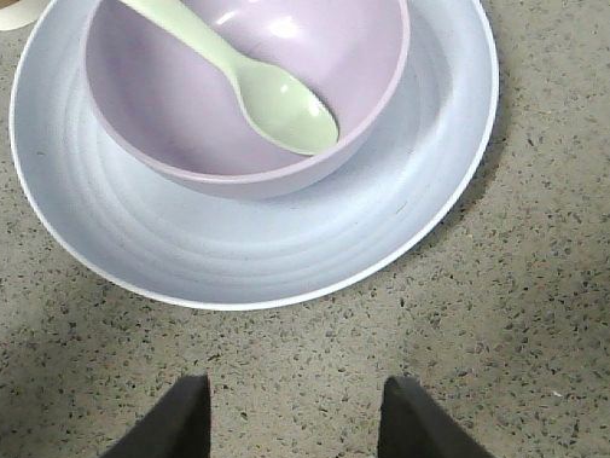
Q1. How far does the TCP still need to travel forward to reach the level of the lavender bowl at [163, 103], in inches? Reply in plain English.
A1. The fingertips would come level with the lavender bowl at [163, 103] after a forward move of 7.2 in.

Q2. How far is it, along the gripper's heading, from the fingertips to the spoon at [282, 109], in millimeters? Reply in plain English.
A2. The forward offset of the spoon at [282, 109] from the gripper's fingertips along the approach axis is 185 mm.

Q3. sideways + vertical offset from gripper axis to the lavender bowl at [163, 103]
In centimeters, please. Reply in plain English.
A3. The alignment correction needed for the lavender bowl at [163, 103] in the gripper frame is 6.0 cm left and 4.4 cm up.

